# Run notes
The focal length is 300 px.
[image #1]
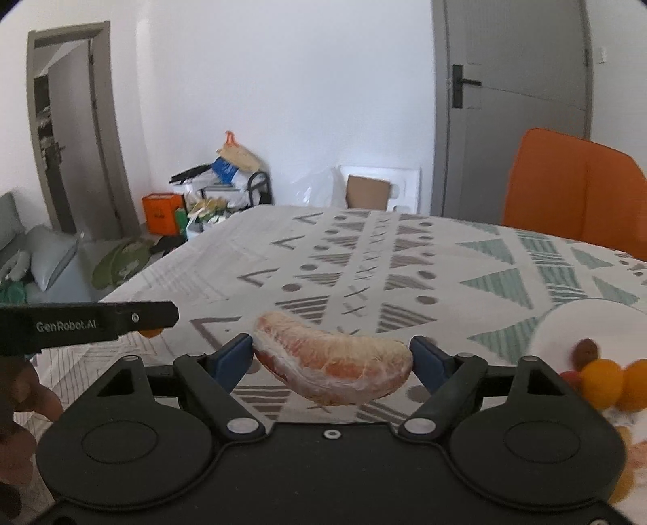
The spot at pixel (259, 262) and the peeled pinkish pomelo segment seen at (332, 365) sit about 10 in from each other.
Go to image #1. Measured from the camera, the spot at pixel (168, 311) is 7 in away.
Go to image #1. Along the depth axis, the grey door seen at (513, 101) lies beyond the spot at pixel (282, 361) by 41 in.
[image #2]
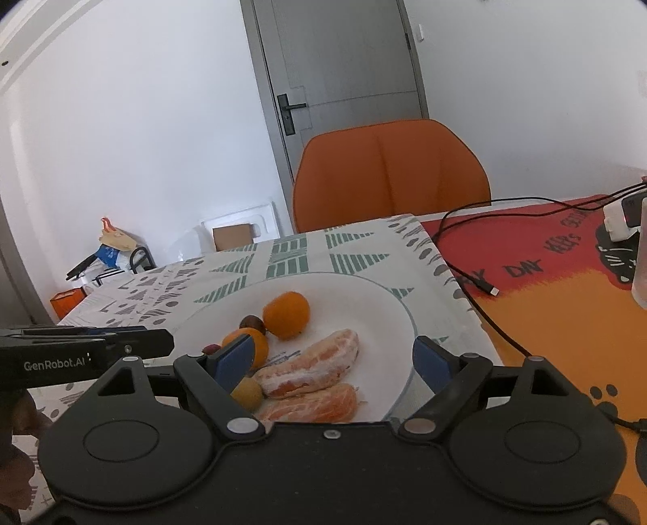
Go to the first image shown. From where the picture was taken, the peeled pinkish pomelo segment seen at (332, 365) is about 4 in away.
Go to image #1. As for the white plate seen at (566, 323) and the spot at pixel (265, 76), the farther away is the spot at pixel (265, 76).
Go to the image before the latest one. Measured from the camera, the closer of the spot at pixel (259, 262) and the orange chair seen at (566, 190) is the spot at pixel (259, 262).
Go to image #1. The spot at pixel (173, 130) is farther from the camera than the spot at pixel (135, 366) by 73 in.
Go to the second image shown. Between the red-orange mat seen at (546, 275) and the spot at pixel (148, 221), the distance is 81 in.
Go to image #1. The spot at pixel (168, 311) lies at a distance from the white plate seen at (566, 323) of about 12 in.
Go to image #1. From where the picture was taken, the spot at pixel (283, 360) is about 5 in away.
